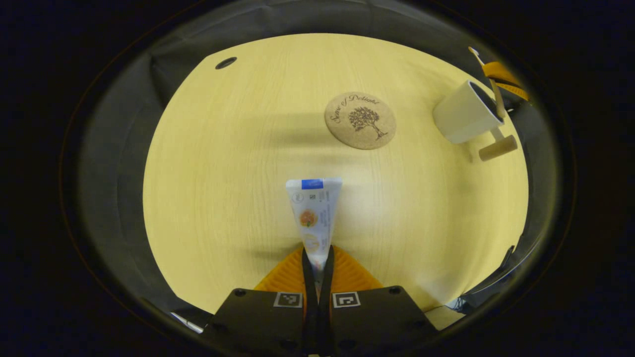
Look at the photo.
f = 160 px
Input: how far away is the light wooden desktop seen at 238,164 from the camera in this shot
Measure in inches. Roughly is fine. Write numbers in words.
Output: six inches
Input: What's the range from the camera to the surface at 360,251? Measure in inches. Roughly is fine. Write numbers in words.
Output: six inches
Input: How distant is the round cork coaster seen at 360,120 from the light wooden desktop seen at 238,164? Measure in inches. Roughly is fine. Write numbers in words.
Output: six inches
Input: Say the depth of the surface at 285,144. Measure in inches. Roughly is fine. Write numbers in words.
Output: seven inches
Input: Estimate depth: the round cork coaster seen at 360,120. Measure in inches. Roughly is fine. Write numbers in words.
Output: seven inches
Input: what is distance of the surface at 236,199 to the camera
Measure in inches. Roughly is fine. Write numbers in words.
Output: six inches
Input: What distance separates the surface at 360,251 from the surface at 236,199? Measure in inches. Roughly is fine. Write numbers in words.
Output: six inches
